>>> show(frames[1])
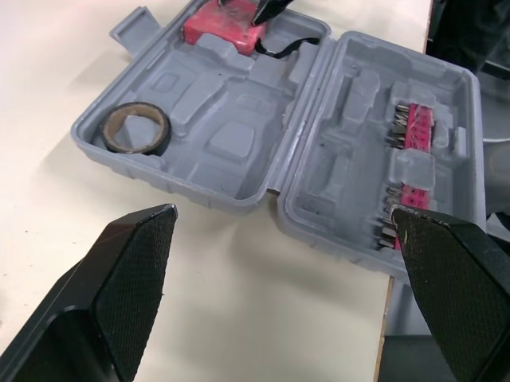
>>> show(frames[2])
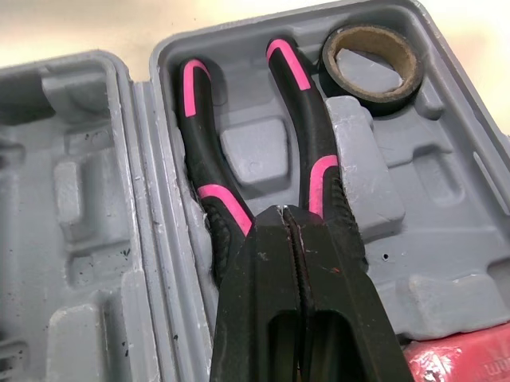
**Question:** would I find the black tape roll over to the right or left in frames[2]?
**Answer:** right

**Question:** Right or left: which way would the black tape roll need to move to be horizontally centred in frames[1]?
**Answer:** right

